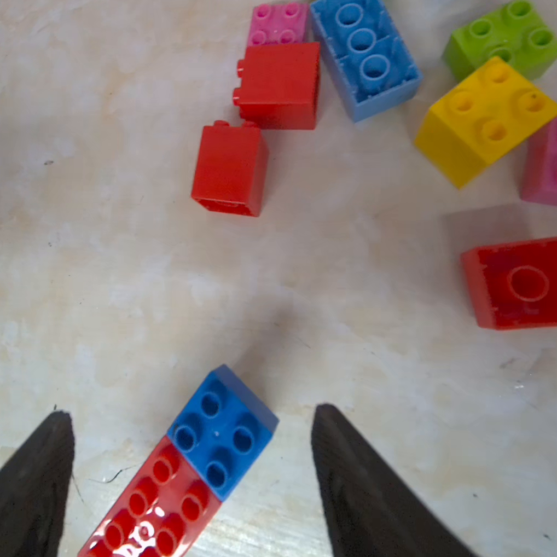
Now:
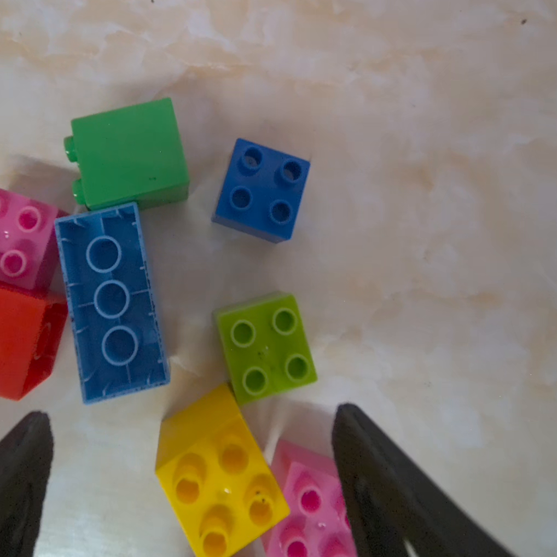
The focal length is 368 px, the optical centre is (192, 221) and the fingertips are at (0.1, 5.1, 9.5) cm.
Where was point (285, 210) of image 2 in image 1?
out of view
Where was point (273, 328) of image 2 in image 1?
[510, 16]
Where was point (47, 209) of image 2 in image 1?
[301, 3]
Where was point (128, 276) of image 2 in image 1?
[371, 22]
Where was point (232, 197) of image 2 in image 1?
out of view
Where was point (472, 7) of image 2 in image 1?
out of view
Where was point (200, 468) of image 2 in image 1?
[469, 92]
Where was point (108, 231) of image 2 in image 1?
out of view
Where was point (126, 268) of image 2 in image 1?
[369, 17]
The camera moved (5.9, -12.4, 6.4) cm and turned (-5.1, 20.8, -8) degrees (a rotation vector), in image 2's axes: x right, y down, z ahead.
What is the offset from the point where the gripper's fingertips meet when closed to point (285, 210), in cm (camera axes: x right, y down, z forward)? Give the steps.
In image 1: out of view, so can't triangulate
Depth by eye ≈ 14.7 cm
Right of the camera = (x - centre x) * depth / focal length = (285 - 192) * 14.7 / 368 = 3.7 cm
Down from the camera = (y - centre y) * depth / focal length = (210 - 221) * 14.7 / 368 = -0.4 cm
Offset = (right, down, depth) - fingertips = (3.7, -0.4, 14.7) - (0.1, 5.1, 9.5) = (3.6, -5.5, 5.2) cm
Between the fingers? no
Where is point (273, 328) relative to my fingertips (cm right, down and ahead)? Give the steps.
In image 1: (510, 16)
Lens distortion: small, but non-square pixels can throw off triangulation
Depth by eye ≈ 13.8 cm
Right of the camera ≈ 3.1 cm
Down from the camera ≈ 3.8 cm
Offset = (right, down, depth) - fingertips = (3.1, 3.8, 13.8) - (0.1, 5.1, 9.5) = (3.0, -1.3, 4.3) cm
Between the fingers? no
